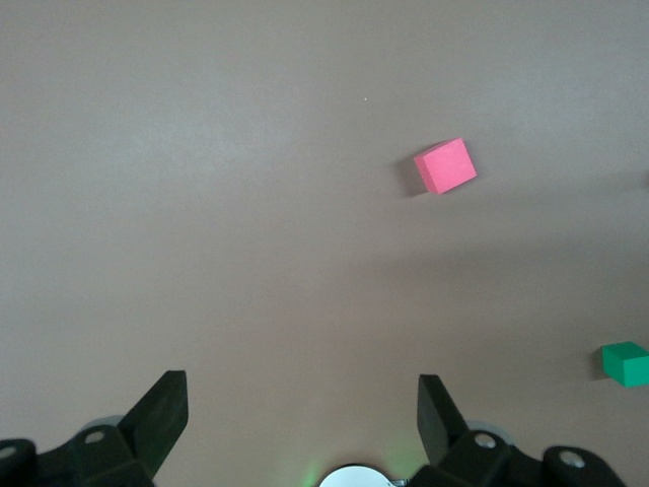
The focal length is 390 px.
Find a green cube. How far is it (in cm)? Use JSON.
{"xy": [625, 359], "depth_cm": 62.2}
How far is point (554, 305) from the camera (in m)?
0.651
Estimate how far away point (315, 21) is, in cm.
56.6
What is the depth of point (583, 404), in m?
0.687
